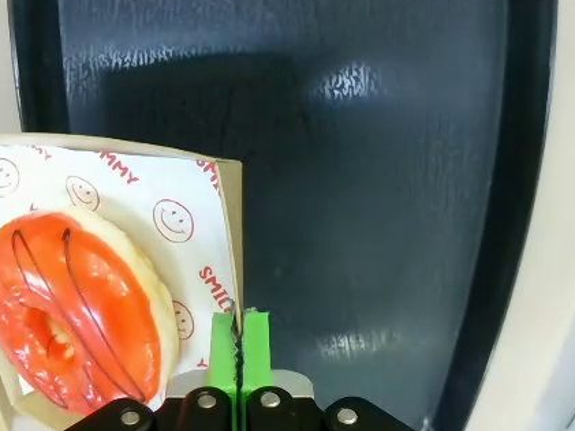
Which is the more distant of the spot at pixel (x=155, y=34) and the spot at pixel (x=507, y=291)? That would be the spot at pixel (x=507, y=291).
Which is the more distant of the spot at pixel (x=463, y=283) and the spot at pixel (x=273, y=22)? That would be the spot at pixel (x=463, y=283).
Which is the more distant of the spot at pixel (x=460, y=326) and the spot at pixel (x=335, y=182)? That would be the spot at pixel (x=460, y=326).
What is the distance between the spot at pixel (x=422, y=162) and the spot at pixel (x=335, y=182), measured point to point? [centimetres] 5.2 centimetres
